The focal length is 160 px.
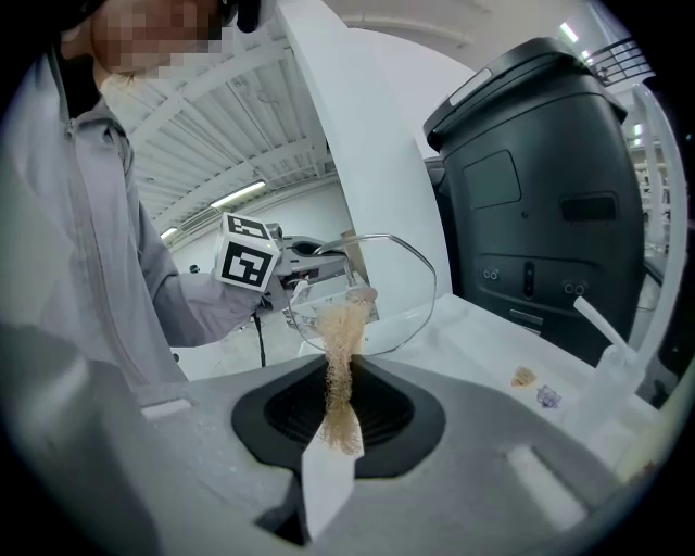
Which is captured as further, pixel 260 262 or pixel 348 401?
pixel 260 262

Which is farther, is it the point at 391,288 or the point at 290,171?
the point at 290,171

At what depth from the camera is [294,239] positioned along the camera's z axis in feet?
0.891

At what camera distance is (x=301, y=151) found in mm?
2343

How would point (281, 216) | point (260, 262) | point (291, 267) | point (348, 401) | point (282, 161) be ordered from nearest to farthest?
point (348, 401)
point (260, 262)
point (291, 267)
point (282, 161)
point (281, 216)

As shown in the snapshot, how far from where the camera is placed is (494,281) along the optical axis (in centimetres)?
37.7

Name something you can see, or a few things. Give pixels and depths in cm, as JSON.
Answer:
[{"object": "lid", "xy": [384, 292], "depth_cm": 48.6}, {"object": "sponge", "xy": [341, 359], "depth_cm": 9.4}]

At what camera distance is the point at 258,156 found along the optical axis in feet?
7.434

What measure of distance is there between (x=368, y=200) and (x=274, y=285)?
353 mm

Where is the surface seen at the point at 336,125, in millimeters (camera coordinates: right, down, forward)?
(-24, -433, 390)

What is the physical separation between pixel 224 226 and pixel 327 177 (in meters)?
3.937

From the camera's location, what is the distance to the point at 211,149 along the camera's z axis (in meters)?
1.613

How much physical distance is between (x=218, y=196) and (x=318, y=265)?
12.963 feet

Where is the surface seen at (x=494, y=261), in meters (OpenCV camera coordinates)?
(0.421, -0.029, 0.365)

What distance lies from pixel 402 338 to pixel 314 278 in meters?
0.297

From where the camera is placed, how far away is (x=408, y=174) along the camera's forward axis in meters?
0.430

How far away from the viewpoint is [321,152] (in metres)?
2.480

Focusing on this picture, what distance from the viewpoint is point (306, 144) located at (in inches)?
90.79
